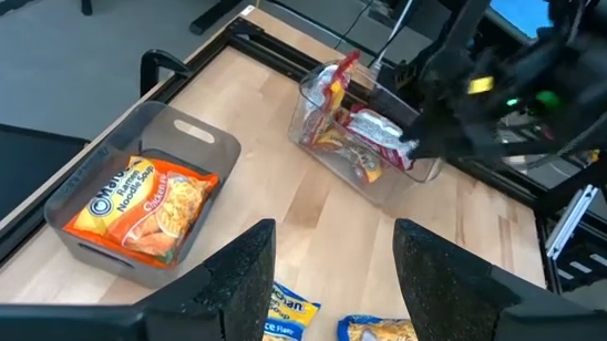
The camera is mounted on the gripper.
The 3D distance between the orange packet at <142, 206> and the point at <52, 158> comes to 1101 mm.
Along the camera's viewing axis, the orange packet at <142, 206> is 398 mm out.
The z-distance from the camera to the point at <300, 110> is 565 mm.
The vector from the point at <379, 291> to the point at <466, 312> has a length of 462 mm.
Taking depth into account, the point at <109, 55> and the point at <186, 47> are 395 mm apart.
